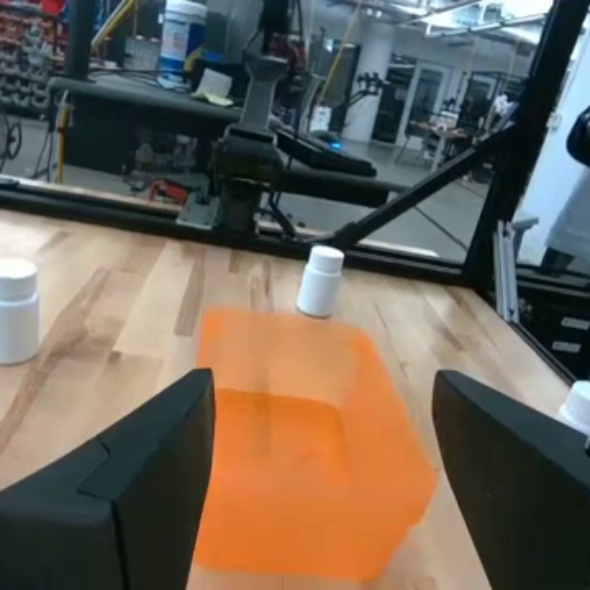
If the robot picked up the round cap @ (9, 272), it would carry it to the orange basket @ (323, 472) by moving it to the right in the frame.
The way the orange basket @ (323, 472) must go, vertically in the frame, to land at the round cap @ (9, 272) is up.
